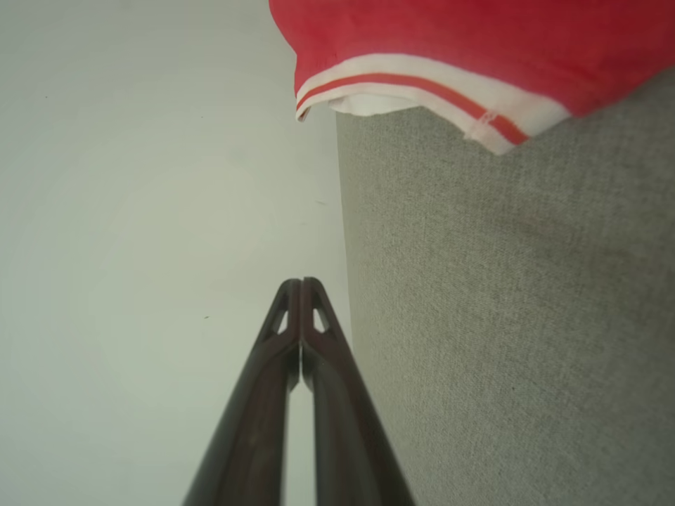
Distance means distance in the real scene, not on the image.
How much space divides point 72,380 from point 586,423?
2.241ft

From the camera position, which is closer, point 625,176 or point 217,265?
point 625,176

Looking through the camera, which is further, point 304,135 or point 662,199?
point 304,135

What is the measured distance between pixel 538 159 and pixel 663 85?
1.46 inches

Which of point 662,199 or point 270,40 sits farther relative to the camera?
point 270,40

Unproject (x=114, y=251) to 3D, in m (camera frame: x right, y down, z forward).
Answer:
(-0.329, -0.003, 0.489)

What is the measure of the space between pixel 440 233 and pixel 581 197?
0.081 metres

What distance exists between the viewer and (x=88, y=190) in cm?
46.1

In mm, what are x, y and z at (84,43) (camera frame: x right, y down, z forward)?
(-309, -258, 413)

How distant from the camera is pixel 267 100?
0.471m

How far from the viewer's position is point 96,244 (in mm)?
482

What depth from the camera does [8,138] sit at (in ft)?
1.402

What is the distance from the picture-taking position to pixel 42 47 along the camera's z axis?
408mm

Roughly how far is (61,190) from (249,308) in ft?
1.039

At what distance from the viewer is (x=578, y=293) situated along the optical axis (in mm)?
107

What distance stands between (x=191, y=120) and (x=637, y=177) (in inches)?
18.87

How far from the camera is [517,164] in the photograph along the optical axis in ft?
0.418

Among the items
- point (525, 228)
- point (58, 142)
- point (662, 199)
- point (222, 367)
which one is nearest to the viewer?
point (662, 199)

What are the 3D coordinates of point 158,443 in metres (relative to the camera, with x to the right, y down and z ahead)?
(-0.338, 0.359, 0.604)

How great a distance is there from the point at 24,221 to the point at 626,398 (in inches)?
25.08

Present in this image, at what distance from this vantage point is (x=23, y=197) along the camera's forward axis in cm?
44.7

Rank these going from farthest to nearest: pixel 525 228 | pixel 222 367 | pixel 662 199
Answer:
pixel 222 367 → pixel 525 228 → pixel 662 199

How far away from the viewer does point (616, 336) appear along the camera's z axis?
3.82 inches
